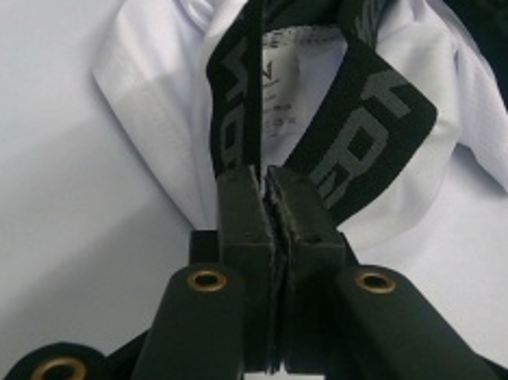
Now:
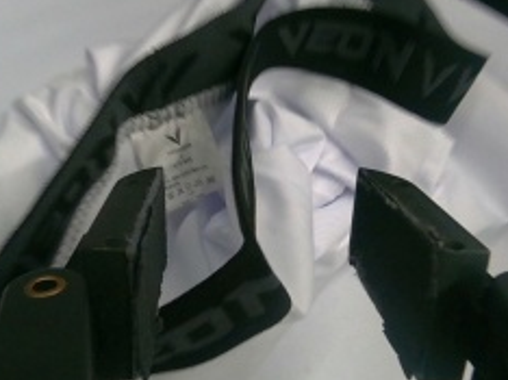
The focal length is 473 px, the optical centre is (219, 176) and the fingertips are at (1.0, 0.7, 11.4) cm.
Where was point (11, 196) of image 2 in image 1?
[156, 37]
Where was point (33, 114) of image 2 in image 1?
out of view
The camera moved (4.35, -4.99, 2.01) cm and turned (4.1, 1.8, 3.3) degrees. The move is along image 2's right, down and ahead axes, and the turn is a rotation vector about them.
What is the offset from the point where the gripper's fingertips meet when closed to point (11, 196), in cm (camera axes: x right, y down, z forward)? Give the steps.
Match in image 1: (156, 37)
Lens distortion: small
Corrected for the turn = (156, 37) rotated by (-4.1, -1.8, -3.3) degrees = (135, 77)
Disparity in x = 135 - 11 = 124 px
Pixels from centre = 135 - 219 = -84 px
Depth = (focal length * move right - pixels from centre * move ahead) / disparity = (473 * 4.35 - (-84) * 2.01) / 124 = (2057.55 - (-168.84)) / 124 = 2226.39 / 124 = 18.0 cm
Right of the camera = (x - centre x) * depth / focal length = (11 - 219) * 18.0 / 473 = -7.9 cm
Down from the camera = (y - centre y) * depth / focal length = (196 - 176) * 18.0 / 473 = 0.8 cm
Offset = (right, down, depth) - fingertips = (-7.9, 0.8, 18.0) - (1.0, 0.7, 11.4) = (-8.9, 0.1, 6.6) cm
Would the fingertips close on that exact spot? no
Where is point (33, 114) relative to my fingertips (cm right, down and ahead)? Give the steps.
Match in image 1: out of view, so can't triangulate
Depth by eye ~ 20.9 cm
Right of the camera = (x - centre x) * depth / focal length = (33 - 219) * 20.9 / 473 = -8.2 cm
Down from the camera = (y - centre y) * depth / focal length = (114 - 176) * 20.9 / 473 = -2.7 cm
Offset = (right, down, depth) - fingertips = (-8.2, -2.7, 20.9) - (1.0, 0.7, 11.4) = (-9.2, -3.4, 9.5) cm
Would the fingertips close on that exact spot? no
